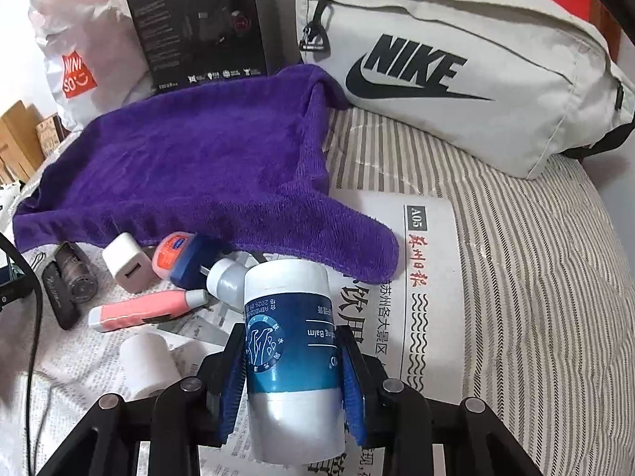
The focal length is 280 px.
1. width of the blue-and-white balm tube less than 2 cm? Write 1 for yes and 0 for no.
0
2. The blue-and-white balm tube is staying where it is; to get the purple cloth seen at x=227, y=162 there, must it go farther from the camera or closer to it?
closer
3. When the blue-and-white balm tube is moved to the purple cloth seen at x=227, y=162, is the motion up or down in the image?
up
